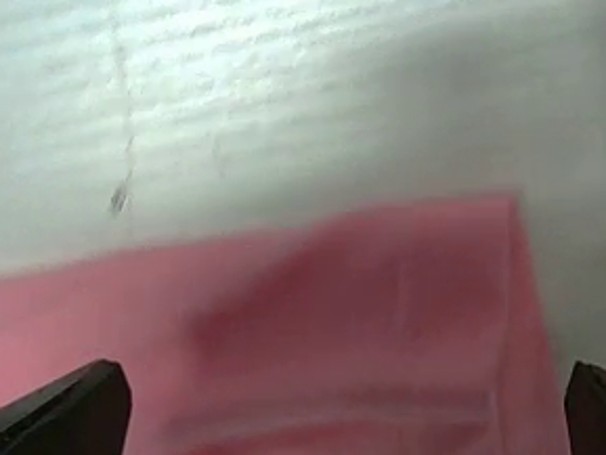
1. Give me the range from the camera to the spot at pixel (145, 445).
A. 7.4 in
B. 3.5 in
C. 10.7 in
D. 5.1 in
A.
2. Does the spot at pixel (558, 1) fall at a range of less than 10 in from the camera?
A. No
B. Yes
B.
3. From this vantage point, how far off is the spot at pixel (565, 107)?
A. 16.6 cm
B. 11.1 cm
A.
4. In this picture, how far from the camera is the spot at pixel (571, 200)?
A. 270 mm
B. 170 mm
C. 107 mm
B.
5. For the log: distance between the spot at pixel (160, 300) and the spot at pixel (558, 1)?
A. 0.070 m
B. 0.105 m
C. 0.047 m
B.
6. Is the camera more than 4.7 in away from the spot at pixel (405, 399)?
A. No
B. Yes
B.
